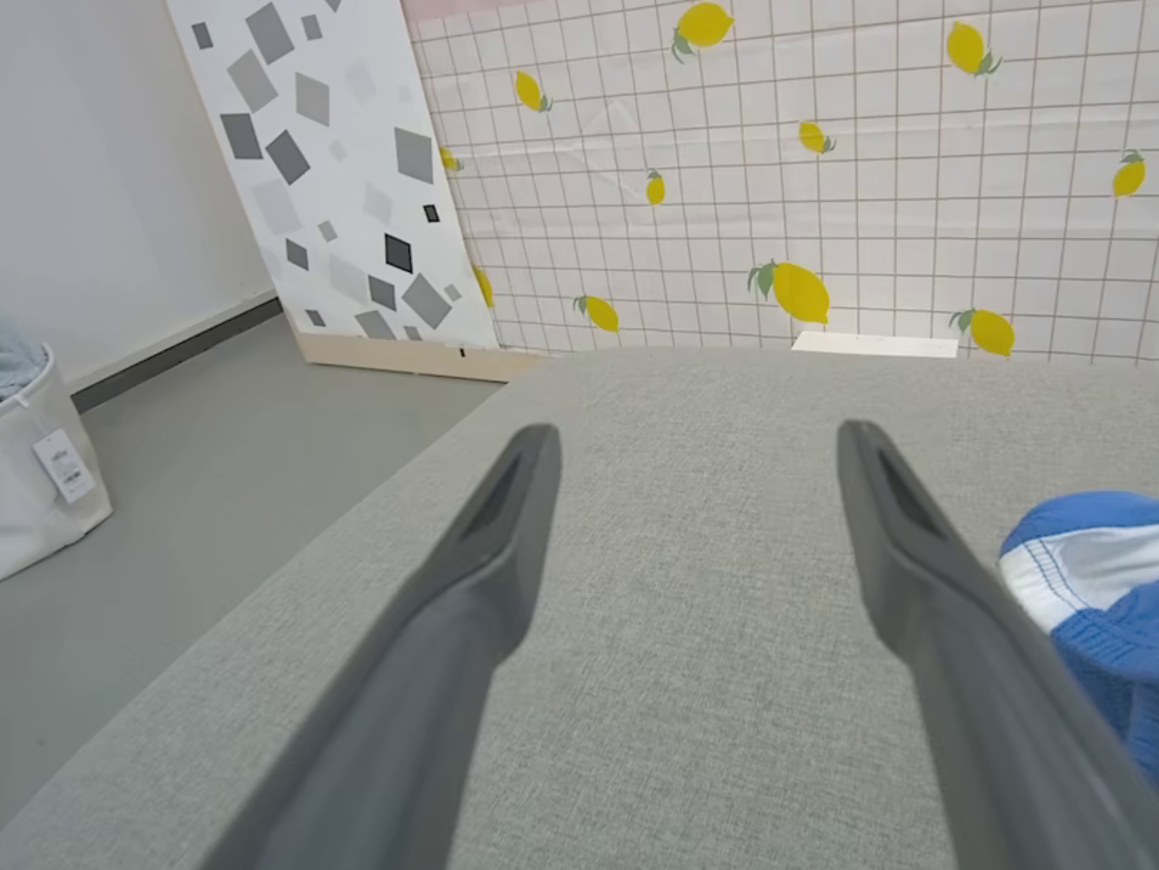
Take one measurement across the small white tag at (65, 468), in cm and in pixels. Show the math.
True size ≈ 11.3 cm
Endpoints: (46, 436), (82, 496)
Size in pixels = √((82 − 46)² + (496 − 436)²) = 70 px
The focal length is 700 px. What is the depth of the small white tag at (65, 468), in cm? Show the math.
Distance from the camera = focal length × true size ÷ size in pixels = 700 × 11.3 ÷ 70 = 113.0 cm
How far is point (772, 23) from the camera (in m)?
0.858
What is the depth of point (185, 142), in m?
1.648
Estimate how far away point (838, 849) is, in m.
0.208
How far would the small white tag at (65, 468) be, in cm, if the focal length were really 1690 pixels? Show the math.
Distance from the camera = focal length × true size ÷ size in pixels = 1690 × 11.3 ÷ 70 = 272.8 cm
